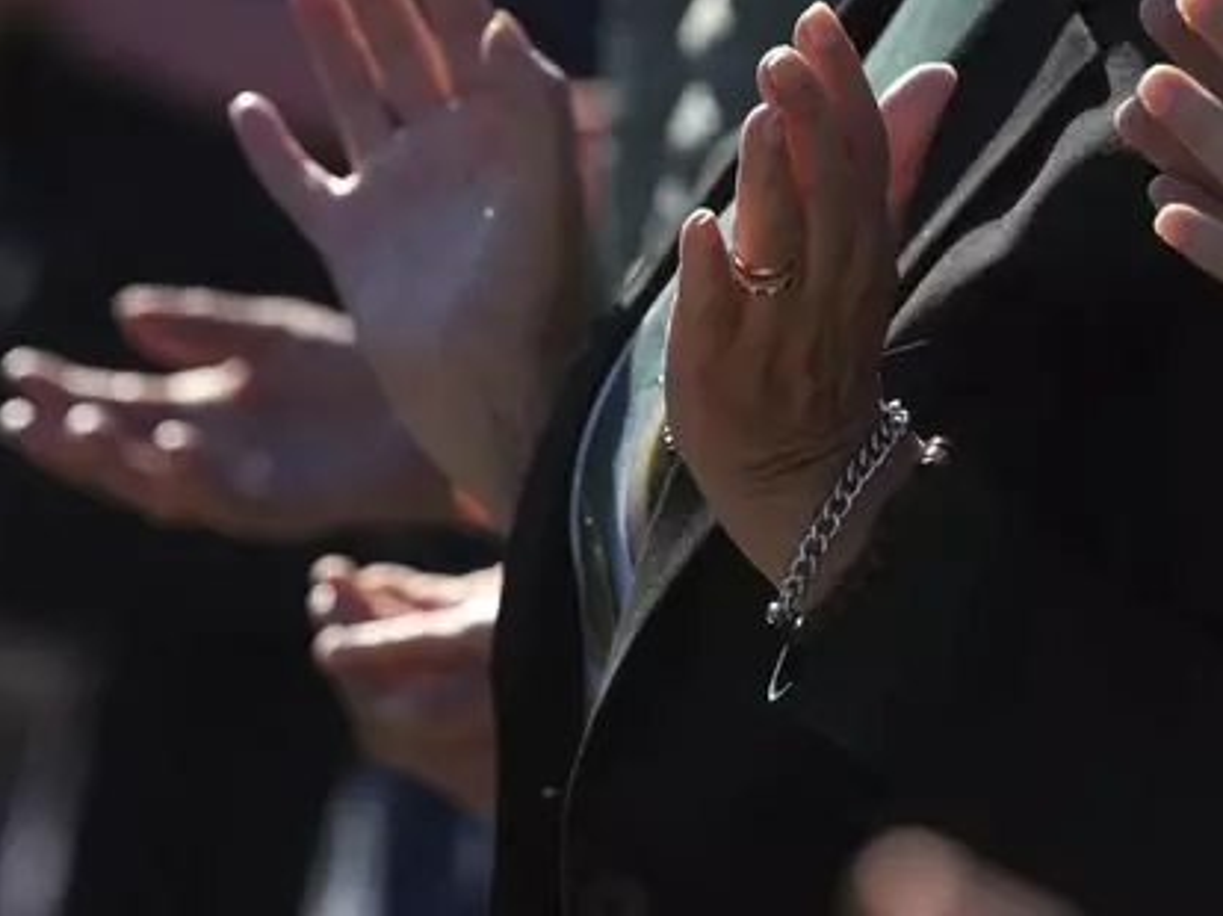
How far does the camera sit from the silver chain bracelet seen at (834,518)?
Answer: The distance from the camera to the silver chain bracelet seen at (834,518) is 1.30 m.
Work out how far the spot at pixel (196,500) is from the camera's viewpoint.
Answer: The spot at pixel (196,500) appears at a camera distance of 1.66 m.
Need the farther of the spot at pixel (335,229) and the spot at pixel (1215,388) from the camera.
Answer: Between the spot at pixel (335,229) and the spot at pixel (1215,388), the greater distance from the camera belongs to the spot at pixel (335,229).
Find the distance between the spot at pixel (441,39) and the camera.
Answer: The spot at pixel (441,39) appears at a camera distance of 1.58 m.
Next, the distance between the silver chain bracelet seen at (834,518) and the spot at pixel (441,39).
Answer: The distance of the silver chain bracelet seen at (834,518) from the spot at pixel (441,39) is about 0.33 m.
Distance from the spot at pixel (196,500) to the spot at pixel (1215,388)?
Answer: Between the spot at pixel (1215,388) and the spot at pixel (196,500), the distance is 0.47 m.
